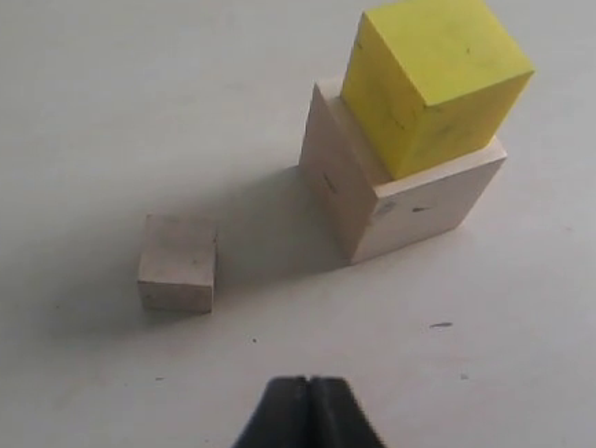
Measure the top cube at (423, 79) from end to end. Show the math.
Actual size ≈ 8.0 cm
Opposite edges: (359, 120), (504, 29)
Apparent size = √((504 − 359)² + (120 − 29)²) = 171 px
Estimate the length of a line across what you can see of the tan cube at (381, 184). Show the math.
Actual size ≈ 10.6 cm
Opposite edges: (301, 155), (465, 216)
Apparent size = √((465 − 301)² + (216 − 155)²) = 175 px
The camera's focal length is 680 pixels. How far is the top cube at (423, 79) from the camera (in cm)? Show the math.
Distance = focal length × actual size / apparent size = 680 × 8.0 / 171 = 31.8 cm
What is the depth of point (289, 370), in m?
0.374
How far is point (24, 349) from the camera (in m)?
0.362
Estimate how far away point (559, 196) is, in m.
0.453
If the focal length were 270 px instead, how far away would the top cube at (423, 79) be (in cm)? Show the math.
Distance = focal length × actual size / apparent size = 270 × 8.0 / 171 = 12.6 cm
